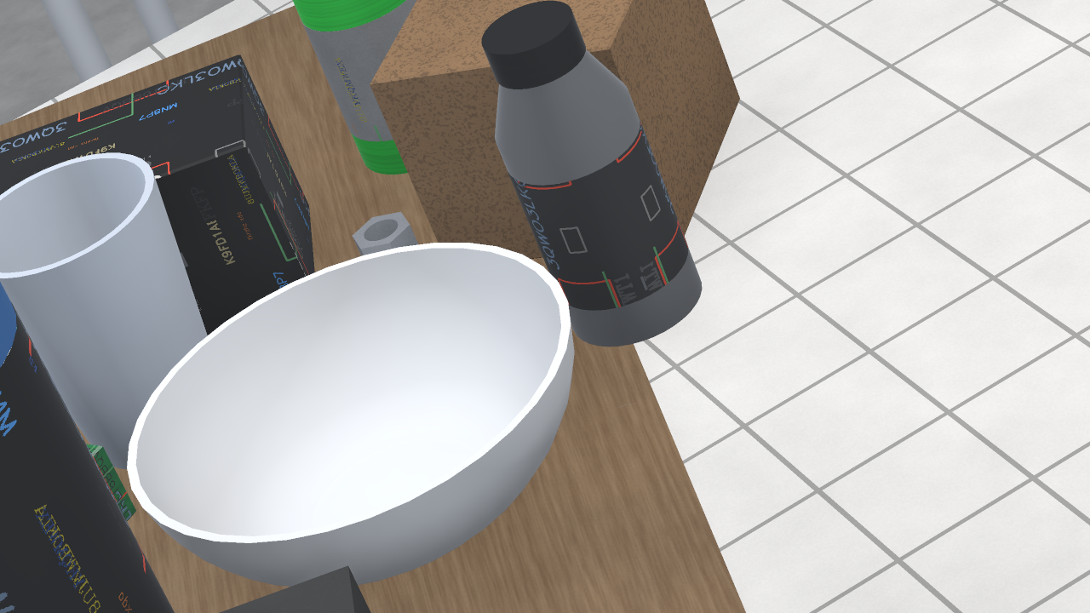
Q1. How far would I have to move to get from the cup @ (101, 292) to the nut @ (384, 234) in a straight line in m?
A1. 0.140 metres.

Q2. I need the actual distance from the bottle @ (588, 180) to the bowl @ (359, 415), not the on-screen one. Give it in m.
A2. 0.111 metres.

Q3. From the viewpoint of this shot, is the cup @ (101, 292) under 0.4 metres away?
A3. No.

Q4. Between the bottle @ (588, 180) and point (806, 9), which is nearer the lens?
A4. The bottle @ (588, 180).

